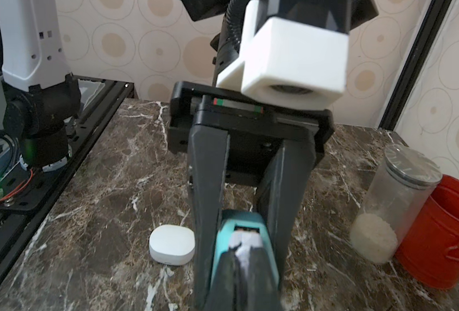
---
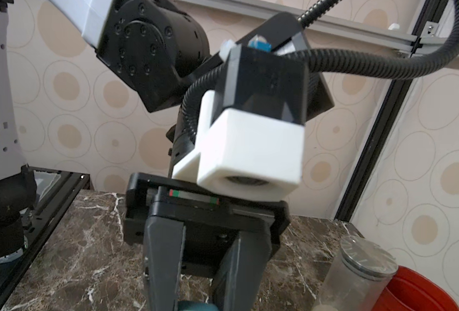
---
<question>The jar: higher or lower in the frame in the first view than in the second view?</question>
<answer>Higher.</answer>
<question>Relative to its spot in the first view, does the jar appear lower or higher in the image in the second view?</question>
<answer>Lower.</answer>
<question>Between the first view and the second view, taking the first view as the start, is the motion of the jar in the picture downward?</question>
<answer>Yes.</answer>
